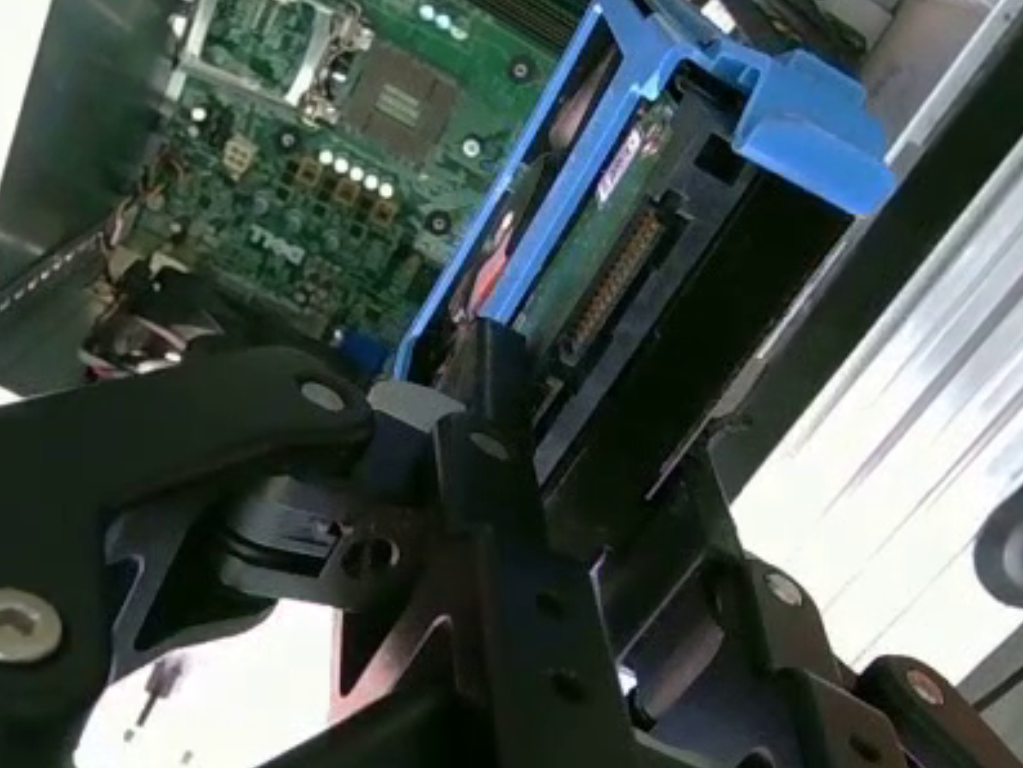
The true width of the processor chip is forty millimetres.
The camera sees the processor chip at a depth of four hundred thirty-five millimetres.
